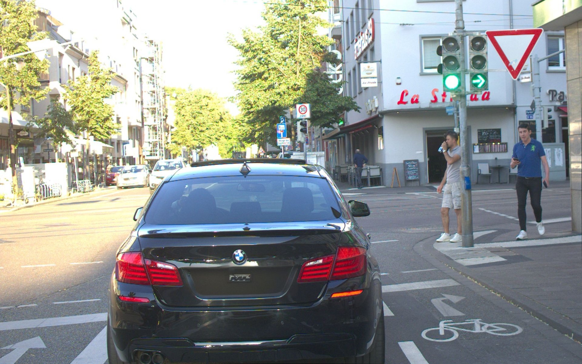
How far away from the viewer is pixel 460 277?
40.2 feet

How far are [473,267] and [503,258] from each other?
99 centimetres

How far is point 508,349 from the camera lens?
310 inches

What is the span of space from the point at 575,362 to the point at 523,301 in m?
2.58

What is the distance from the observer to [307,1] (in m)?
48.0

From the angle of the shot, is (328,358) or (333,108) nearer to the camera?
(328,358)

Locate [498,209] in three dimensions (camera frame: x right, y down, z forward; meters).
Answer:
(4.85, 0.72, 24.03)

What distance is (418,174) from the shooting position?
1739 inches

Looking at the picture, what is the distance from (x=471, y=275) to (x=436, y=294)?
1.54 m

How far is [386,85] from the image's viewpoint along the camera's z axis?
44.5 meters

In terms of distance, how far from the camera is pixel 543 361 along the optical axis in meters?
7.34

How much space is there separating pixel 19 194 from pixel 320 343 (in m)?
39.9

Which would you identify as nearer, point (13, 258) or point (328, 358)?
point (328, 358)

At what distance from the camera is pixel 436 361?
761 cm

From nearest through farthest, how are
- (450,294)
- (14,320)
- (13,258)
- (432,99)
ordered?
(14,320), (450,294), (13,258), (432,99)

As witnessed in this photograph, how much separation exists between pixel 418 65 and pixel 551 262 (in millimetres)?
31810

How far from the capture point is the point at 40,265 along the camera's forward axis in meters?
15.1

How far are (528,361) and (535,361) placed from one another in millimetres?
58

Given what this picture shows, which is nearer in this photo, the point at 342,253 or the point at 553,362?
the point at 342,253

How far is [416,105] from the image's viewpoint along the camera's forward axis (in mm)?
44287

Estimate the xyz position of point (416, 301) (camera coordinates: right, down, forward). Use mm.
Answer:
(1284, 1225, 10434)

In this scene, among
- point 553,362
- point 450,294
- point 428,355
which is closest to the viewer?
point 553,362

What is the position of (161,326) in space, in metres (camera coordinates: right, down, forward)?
(-0.75, 0.86, 6.12)
